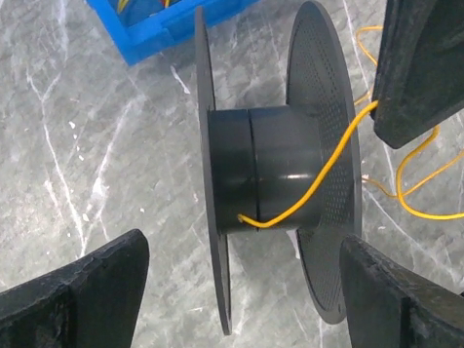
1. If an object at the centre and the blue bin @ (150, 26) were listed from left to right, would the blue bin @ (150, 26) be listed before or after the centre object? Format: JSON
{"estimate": "before"}
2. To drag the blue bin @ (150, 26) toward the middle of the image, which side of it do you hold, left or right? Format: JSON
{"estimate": "right"}
